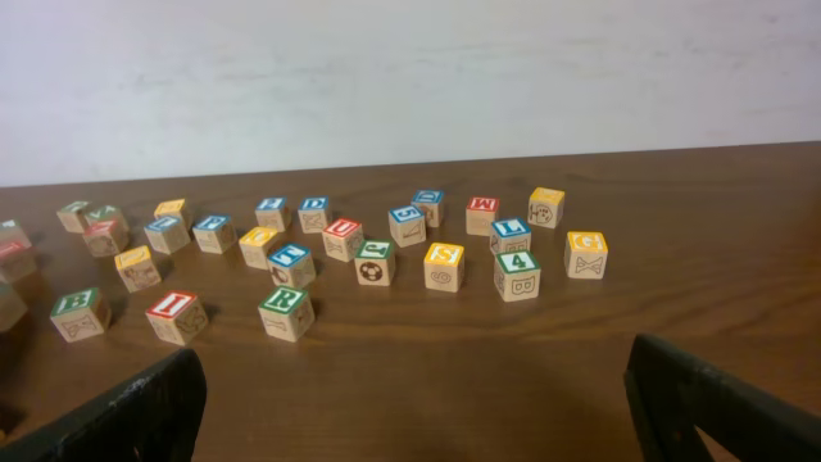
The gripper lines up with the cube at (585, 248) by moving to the right.
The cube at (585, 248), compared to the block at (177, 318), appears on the right side in the image.
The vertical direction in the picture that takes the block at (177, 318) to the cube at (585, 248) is up.
